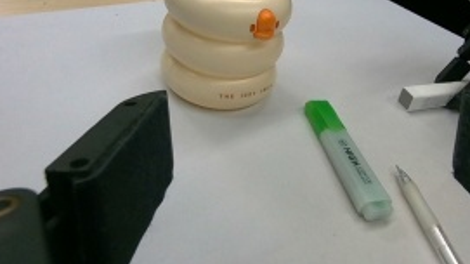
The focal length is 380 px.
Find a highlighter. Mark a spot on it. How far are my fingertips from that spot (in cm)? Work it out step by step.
Where the fingertips would meet: pixel (316, 108), depth ~ 11.4 cm
Highlighter: pixel (370, 198), depth ~ 25.3 cm
Forward = object depth - fingertip depth = 25.3 - 11.4 = 13.9 cm
Right of the fingertips ~ 4.8 cm
Down from the fingertips ~ 7.0 cm
Total distance = sqrt(forward**2 + right**2 + down**2) = sqrt(13.9**2 + 4.8**2 + 7.0**2) = 16.3 cm
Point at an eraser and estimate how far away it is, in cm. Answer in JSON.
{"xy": [420, 96], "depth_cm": 37.4}
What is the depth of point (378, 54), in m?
0.486
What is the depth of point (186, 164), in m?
0.263
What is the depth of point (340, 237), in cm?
24.1
